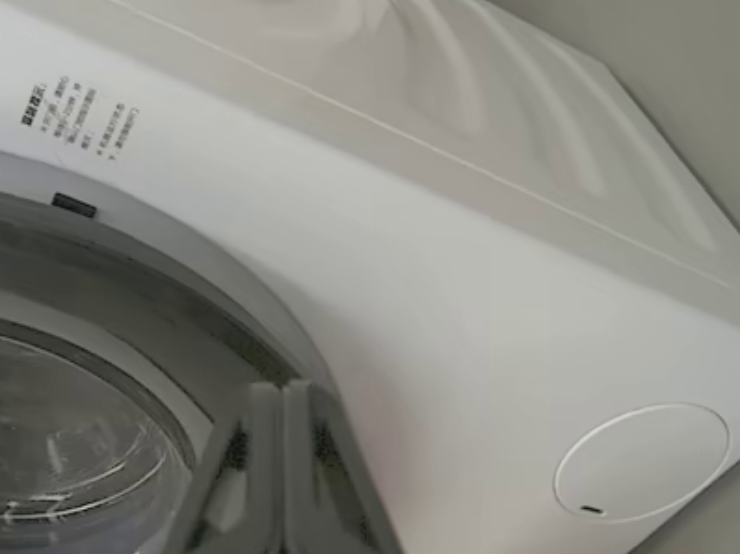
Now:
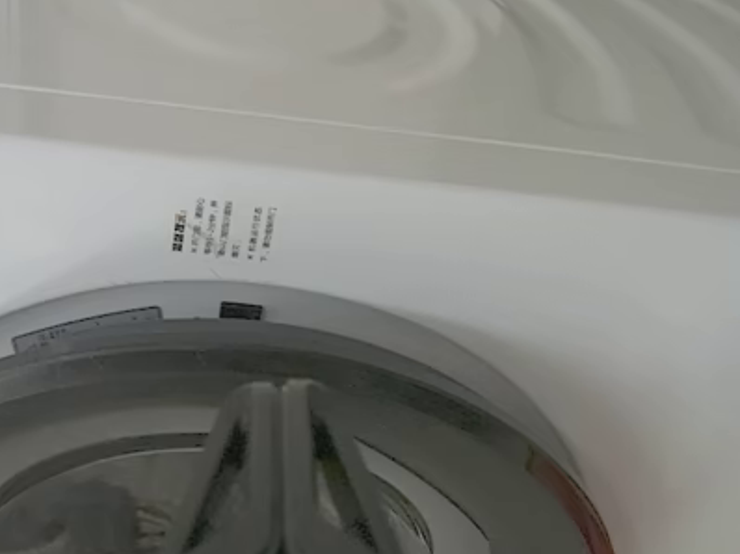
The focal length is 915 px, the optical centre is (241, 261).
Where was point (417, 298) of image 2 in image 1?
[249, 239]
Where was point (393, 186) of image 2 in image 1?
[258, 122]
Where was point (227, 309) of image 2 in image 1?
[61, 200]
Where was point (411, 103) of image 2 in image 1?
[293, 52]
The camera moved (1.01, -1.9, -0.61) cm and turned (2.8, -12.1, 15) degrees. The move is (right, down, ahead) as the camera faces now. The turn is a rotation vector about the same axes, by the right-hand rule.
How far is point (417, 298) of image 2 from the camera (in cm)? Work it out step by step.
Same point in image 1: (249, 239)
Lens distortion: small
With the camera's turn undone = (249, 239) rotated by (-2.8, 12.1, -15) degrees = (443, 256)
Parallax in y = 256 - 298 = -42 px
Pixels from centre = 256 - 261 = -5 px
Depth = (focal length * move down - pixels from centre * move ahead) / parallax = (915 * (-1.9) - (-5) * (-0.61)) / (-42) = (-1738.5 - 3.05) / (-42) = -1741.55 / (-42) = 41.5 cm
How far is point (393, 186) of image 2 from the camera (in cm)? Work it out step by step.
Same point in image 1: (258, 122)
Lens distortion: small
With the camera's turn undone = (258, 122) rotated by (-2.8, 12.1, -15) degrees = (420, 139)
Parallax in y = 139 - 186 = -47 px
Pixels from centre = 139 - 261 = -122 px
Depth = (focal length * move down - pixels from centre * move ahead) / parallax = (915 * (-1.9) - (-122) * (-0.61)) / (-47) = (-1738.5 - 74.42) / (-47) = -1812.92 / (-47) = 38.6 cm
